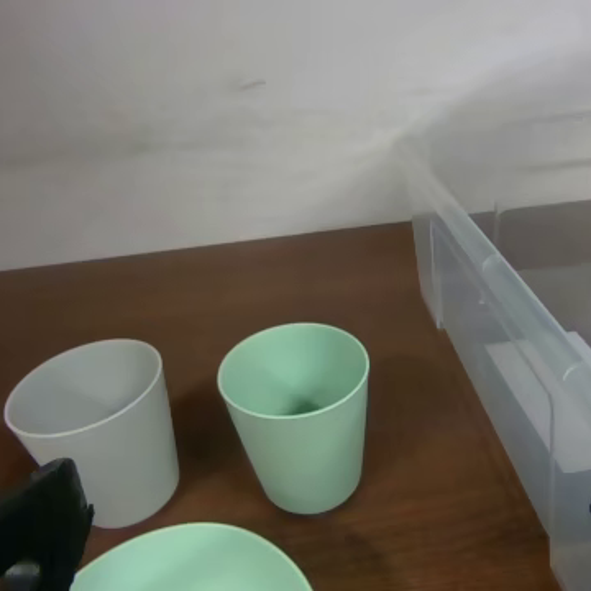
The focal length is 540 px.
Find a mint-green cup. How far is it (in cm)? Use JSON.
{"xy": [296, 370], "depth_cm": 31.5}
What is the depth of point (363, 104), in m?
0.570
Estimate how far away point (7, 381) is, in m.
0.428
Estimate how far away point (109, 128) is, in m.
0.557
